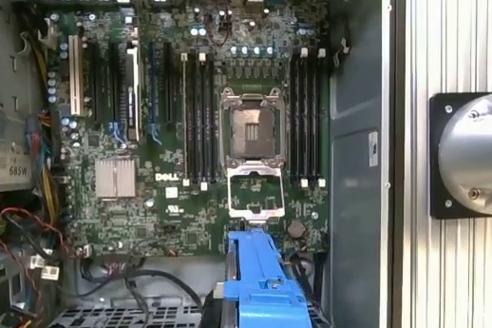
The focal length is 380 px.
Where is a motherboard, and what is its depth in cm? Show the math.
Location: (189, 106)
Edges: (60, 130), (327, 122)
Size in pixels = √((327 - 60)² + (130 - 122)²) = 267 px
True size ≈ 30.7 cm
Distance from the camera = focal length · true size / size in pixels = 380 · 30.7 / 267 = 43.7 cm
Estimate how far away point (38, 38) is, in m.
0.398
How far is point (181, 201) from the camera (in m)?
0.443
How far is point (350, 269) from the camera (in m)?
0.395
